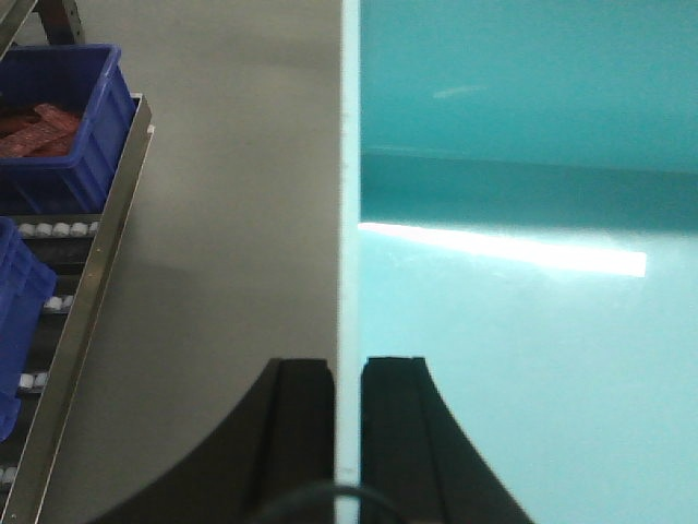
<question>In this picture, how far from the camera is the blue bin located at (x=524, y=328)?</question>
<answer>214 mm</answer>
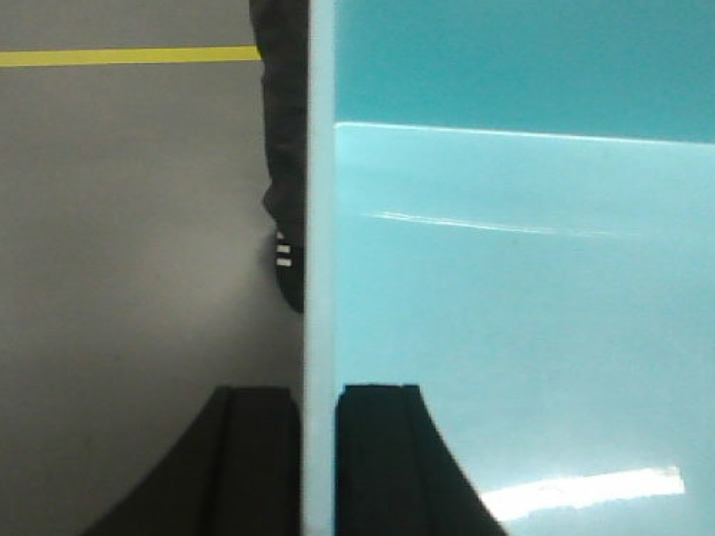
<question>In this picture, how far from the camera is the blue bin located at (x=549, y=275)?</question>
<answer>235 mm</answer>
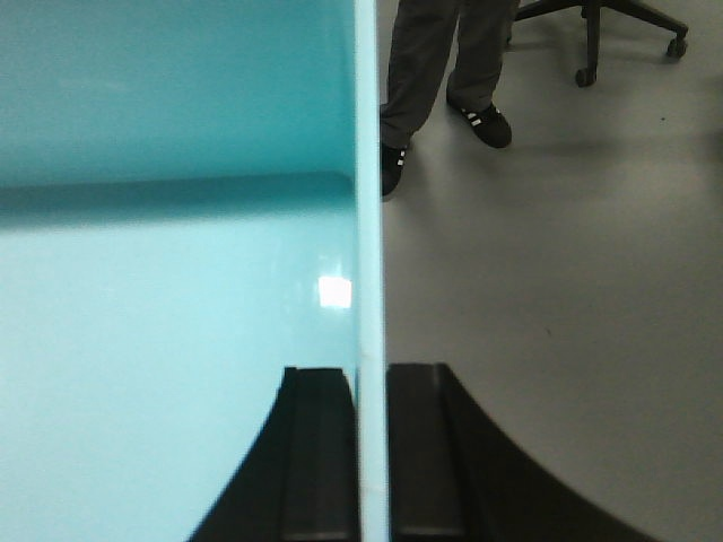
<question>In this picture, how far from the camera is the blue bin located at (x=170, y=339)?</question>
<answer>230 mm</answer>
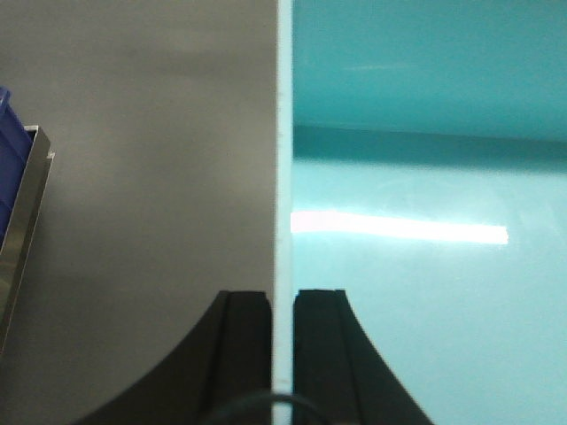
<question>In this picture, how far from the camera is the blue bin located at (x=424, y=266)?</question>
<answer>335 mm</answer>
